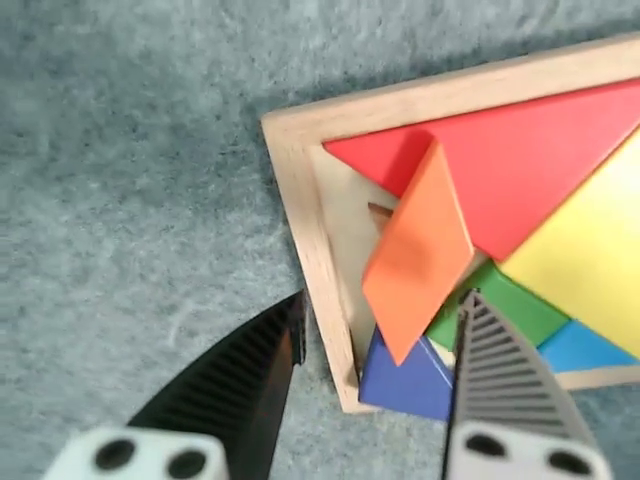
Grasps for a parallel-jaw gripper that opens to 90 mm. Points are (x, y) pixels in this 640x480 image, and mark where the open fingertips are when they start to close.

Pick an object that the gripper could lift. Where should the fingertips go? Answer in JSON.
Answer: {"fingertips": [[338, 225], [480, 283]]}

